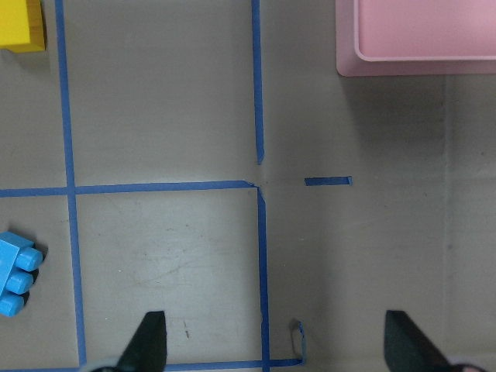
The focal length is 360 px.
(1) How much reach is still needed along the approach axis to get level with the blue block at <15, 273>? Use m. Use a full sentence.
Solution: To be level with the blue block at <15, 273>, the gripper must still advance 0.267 m.
(2) What is the separation between the fingertips and the yellow block at <19, 25>? Use m. Reply in plain English.
Solution: Distance from the fingertips to the yellow block at <19, 25>: 0.442 m.
(3) Should you shift left or right to be lined up with the blue block at <15, 273>? Use a full sentence.
Solution: To grasp the blue block at <15, 273>, the jaws have to slide left.
